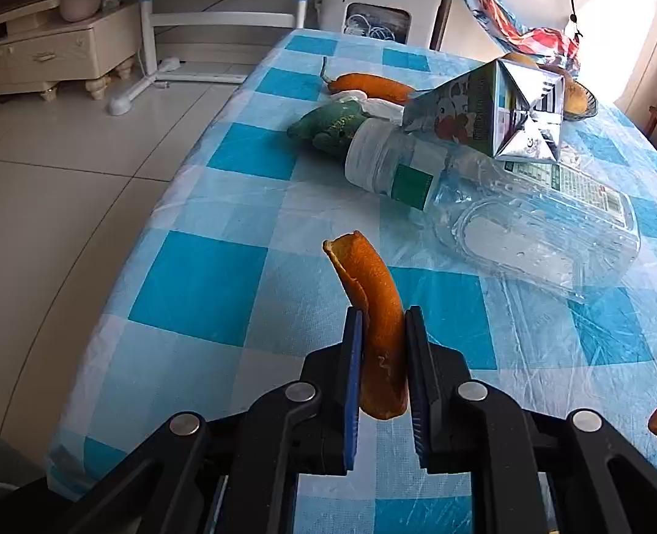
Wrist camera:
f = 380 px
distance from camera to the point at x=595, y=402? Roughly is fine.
Depth: 14 cm.
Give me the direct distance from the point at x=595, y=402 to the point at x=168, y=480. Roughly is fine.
Estimated: 18 cm.
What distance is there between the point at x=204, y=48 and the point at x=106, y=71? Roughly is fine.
About 43 cm apart.
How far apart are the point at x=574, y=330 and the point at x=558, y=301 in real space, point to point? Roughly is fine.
2 cm
